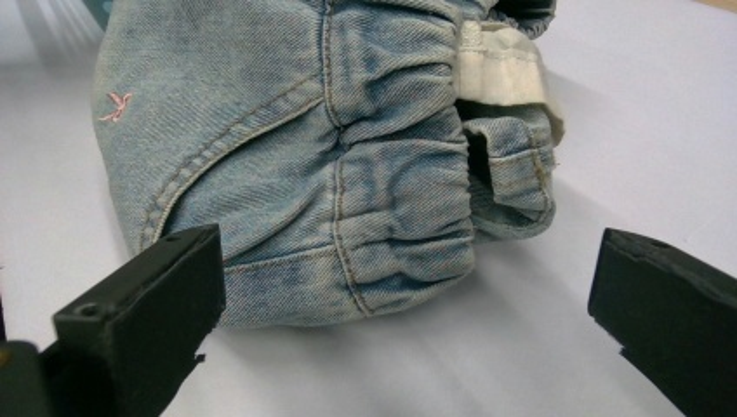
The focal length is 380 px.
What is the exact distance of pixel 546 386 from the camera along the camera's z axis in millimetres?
135

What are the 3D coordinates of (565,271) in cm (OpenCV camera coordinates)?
(8.5, 2.7, 16.3)

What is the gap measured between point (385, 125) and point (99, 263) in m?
0.16

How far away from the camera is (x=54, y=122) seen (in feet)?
0.85

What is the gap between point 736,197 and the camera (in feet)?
0.60

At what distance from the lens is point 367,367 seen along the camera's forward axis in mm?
143

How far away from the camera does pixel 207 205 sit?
5.14 inches

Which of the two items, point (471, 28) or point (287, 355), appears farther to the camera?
point (287, 355)

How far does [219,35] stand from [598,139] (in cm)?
20.2

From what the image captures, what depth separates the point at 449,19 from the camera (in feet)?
0.39

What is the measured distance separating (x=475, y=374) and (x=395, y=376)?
2.9 cm

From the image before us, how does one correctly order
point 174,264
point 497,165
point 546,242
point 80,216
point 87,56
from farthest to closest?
point 87,56 > point 80,216 > point 546,242 > point 497,165 > point 174,264

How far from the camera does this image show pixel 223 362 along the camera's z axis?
14.8 cm

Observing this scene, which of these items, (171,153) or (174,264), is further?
(171,153)

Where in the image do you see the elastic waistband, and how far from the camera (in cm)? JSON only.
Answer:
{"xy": [503, 73], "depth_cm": 12.3}

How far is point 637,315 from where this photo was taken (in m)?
0.07

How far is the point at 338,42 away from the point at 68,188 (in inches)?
7.61

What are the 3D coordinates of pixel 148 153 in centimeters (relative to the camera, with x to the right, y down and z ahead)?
(-8.4, -2.1, 14.4)
